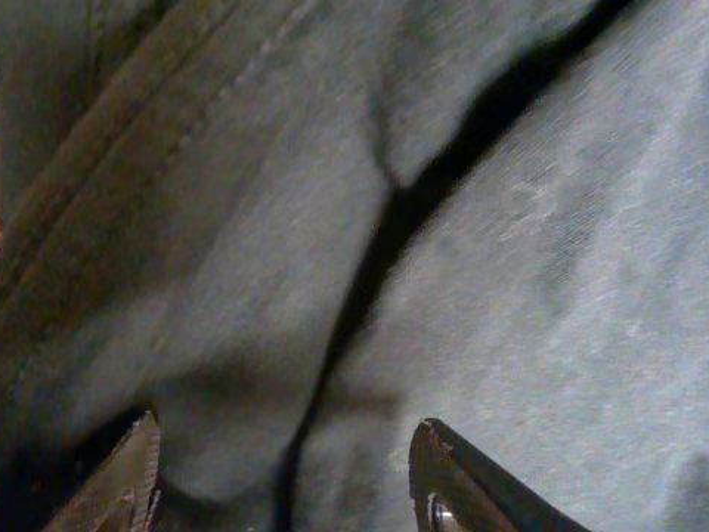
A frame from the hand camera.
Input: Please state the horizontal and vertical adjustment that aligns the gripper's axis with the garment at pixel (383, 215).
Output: Shift 2.3 cm to the right and 3.4 cm up.
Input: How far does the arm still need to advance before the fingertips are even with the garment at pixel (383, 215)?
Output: Looks like 3.6 cm.
